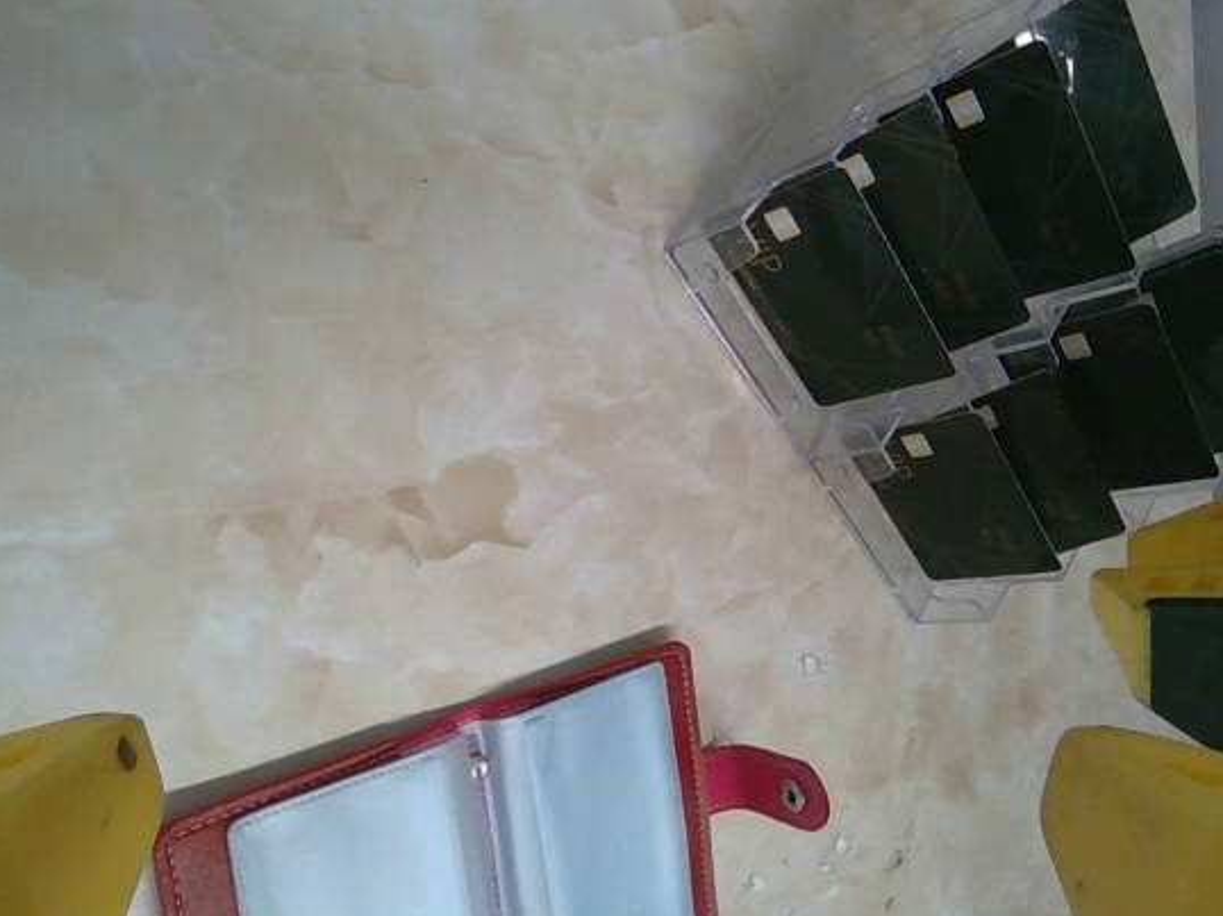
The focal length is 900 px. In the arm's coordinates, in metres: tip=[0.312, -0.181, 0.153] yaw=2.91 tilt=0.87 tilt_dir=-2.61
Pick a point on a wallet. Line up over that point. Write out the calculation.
Wallet: pixel (526, 835)
Where the gripper would land: (197, 636)
Error right in the picture ≈ 0.088 m
Error up in the picture ≈ -0.059 m
Picture right, in the arm's axes = (cos(yaw), sin(yaw)) = (cos(2.91), sin(2.91)) = (-0.973, 0.230)
Picture up, in the arm's axes = (-sin(yaw), cos(yaw)) = (-0.230, -0.973)
Move = error right * picture right + error up * picture up = 0.088 * (-0.973, 0.230) + (-0.059) * (-0.230, -0.973) = (-0.072, 0.078) m
New position = tip + move = (0.312, -0.181) + (-0.072, 0.078) = (0.240, -0.103) m
Length of the move = sqrt((-0.072)^2 + 0.078^2) = 0.106 m
Lined up to begin with (within 0.02 m)? 0.106 >= 0.02, so no
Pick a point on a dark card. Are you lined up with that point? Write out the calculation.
Dark card: pixel (955, 501)
Where the gripper would land: (197, 636)
Error right in the picture ≈ 0.266 m
Error up in the picture ≈ 0.037 m
Picture right, in the arm's axes = (cos(yaw), sin(yaw)) = (cos(2.91), sin(2.91)) = (-0.973, 0.230)
Picture up, in the arm's axes = (-sin(yaw), cos(yaw)) = (-0.230, -0.973)
Move = error right * picture right + error up * picture up = 0.266 * (-0.973, 0.230) + 0.037 * (-0.230, -0.973) = (-0.267, 0.025) m
New position = tip + move = (0.312, -0.181) + (-0.267, 0.025) = (0.045, -0.156) m
Length of the move = sqrt((-0.267)^2 + 0.025^2) = 0.268 m
Lined up (within 0.02 m)? 0.268 >= 0.02, so no
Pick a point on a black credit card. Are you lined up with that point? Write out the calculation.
Black credit card: pixel (824, 282)
Where the gripper would land: (197, 636)
Error right in the picture ≈ 0.184 m
Error up in the picture ≈ 0.108 m
Picture right, in the arm's axes = (cos(yaw), sin(yaw)) = (cos(2.91), sin(2.91)) = (-0.973, 0.230)
Picture up, in the arm's axes = (-sin(yaw), cos(yaw)) = (-0.230, -0.973)
Move = error right * picture right + error up * picture up = 0.184 * (-0.973, 0.230) + 0.108 * (-0.230, -0.973) = (-0.204, -0.063) m
New position = tip + move = (0.312, -0.181) + (-0.204, -0.063) = (0.108, -0.244) m
Length of the move = sqrt((-0.204)^2 + (-0.063)^2) = 0.214 m
Lined up (within 0.02 m)? 0.214 >= 0.02, so no
